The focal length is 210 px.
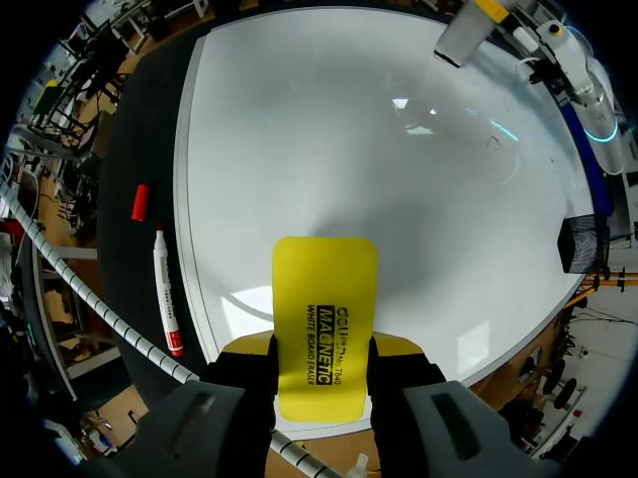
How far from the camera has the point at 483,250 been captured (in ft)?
0.55

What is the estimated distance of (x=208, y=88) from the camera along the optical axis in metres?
0.18

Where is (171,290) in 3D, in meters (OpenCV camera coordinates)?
(-0.142, 0.049, 0.165)

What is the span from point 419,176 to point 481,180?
0.273 feet

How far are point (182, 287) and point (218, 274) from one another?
4.6cm

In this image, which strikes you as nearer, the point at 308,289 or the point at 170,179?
the point at 308,289

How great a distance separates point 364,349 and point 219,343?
136 mm

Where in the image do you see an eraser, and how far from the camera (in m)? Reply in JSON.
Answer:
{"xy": [325, 318], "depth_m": 0.091}

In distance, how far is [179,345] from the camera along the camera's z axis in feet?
0.51

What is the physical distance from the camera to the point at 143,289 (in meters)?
0.17

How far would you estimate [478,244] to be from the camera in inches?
6.57

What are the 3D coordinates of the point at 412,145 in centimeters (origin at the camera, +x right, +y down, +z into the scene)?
(8.7, -8.9, 17.3)

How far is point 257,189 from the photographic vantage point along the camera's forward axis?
0.17 metres

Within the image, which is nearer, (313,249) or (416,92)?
(313,249)

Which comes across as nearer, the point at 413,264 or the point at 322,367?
the point at 322,367

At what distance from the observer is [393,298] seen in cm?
16.3

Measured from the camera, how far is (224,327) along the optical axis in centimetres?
15.9

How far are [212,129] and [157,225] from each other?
0.11 m
